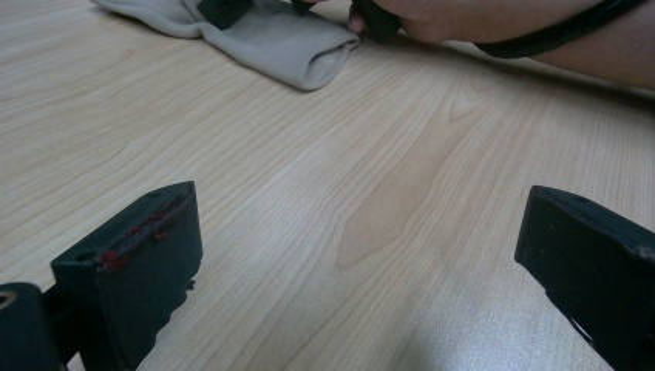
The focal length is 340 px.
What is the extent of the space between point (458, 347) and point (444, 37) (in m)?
0.219

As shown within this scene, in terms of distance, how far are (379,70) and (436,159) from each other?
0.099 m

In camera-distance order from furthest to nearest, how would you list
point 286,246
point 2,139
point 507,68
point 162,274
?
point 507,68 → point 2,139 → point 286,246 → point 162,274

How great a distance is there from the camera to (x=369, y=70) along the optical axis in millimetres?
249

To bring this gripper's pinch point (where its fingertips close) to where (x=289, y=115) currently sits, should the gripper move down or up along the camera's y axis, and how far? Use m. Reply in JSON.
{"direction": "up", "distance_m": 0.051}

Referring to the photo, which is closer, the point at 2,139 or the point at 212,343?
the point at 212,343

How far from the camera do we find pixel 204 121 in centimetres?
19.6

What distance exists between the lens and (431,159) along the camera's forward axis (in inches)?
7.30

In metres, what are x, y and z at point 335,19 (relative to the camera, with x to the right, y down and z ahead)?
(0.008, -0.153, 0.307)

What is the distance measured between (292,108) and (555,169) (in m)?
0.156

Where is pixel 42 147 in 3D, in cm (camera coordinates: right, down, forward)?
(-14.8, -2.0, 17.3)

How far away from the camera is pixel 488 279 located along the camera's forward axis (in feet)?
0.450

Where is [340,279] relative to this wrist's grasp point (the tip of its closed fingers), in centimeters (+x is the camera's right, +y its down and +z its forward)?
(-0.4, 2.9, 1.9)

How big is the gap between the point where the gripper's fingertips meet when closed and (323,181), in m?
0.057

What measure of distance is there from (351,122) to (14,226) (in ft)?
0.553

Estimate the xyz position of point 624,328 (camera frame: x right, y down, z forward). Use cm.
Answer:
(5.6, 2.7, 6.3)

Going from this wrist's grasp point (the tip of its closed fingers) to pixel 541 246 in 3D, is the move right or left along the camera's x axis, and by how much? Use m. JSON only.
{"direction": "right", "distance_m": 0.043}

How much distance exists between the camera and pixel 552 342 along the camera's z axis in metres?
0.121

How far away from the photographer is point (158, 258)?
6.9 centimetres

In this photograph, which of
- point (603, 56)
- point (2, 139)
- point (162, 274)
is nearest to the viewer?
point (162, 274)

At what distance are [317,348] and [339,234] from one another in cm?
4.9

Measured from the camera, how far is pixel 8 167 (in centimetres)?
16.2

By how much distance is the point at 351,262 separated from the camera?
0.455 ft

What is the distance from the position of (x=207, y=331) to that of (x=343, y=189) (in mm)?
86

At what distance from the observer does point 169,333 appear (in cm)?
11.5

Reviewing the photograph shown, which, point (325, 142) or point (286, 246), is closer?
point (286, 246)

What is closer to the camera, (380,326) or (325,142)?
(380,326)
